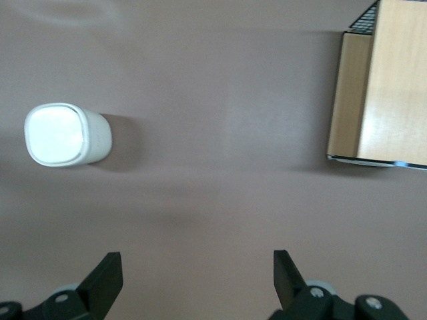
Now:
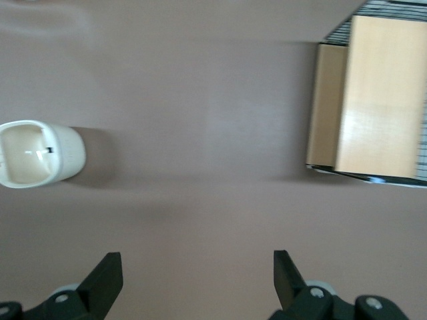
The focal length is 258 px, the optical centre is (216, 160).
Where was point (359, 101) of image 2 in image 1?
[383, 86]
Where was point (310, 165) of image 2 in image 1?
[331, 156]
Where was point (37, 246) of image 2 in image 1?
[65, 226]
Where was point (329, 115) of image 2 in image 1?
[352, 104]
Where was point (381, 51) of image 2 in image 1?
[409, 35]
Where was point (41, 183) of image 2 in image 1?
[71, 162]
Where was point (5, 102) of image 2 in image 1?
[41, 90]
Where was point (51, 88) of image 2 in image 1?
[82, 77]
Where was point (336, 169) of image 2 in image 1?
[358, 156]
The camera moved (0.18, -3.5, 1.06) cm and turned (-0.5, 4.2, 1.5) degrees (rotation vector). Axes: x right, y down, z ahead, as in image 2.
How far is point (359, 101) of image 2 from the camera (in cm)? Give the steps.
Same point in image 1: (383, 86)
Lens distortion: small
Without the rotation = (383, 86) rotated by (0.5, -4.2, -1.5) degrees = (356, 83)
Parallax in y = 83 − 101 = -18 px
Pixels from centre = 83 − 160 = -77 px
Depth = (focal length × move down − pixels from centre × move ahead) / parallax = (258 × (-3.5) − (-77) × 1.06) / (-18) = (-903 − (-81.62)) / (-18) = -821.38 / (-18) = 45.6 cm
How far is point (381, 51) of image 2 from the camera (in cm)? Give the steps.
Same point in image 1: (409, 35)
Lens distortion: small
Without the rotation = (409, 35) rotated by (0.5, -4.2, -1.5) degrees = (379, 34)
Parallax in y = 34 − 51 = -17 px
Pixels from centre = 34 − 160 = -126 px
Depth = (focal length × move down − pixels from centre × move ahead) / parallax = (258 × (-3.5) − (-126) × 1.06) / (-17) = (-903 − (-133.56)) / (-17) = -769.44 / (-17) = 45.3 cm
